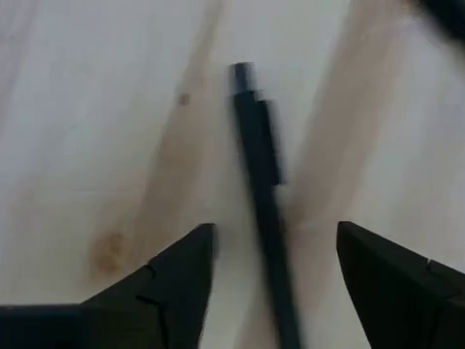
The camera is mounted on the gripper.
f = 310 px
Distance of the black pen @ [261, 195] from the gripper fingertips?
About 0.5 inches.
